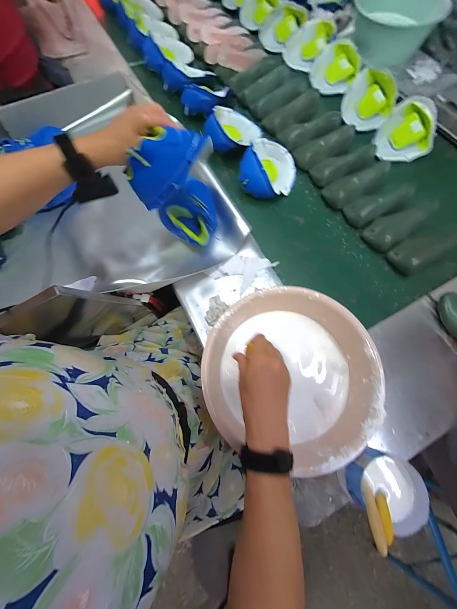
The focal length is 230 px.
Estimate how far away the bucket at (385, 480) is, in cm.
39.9
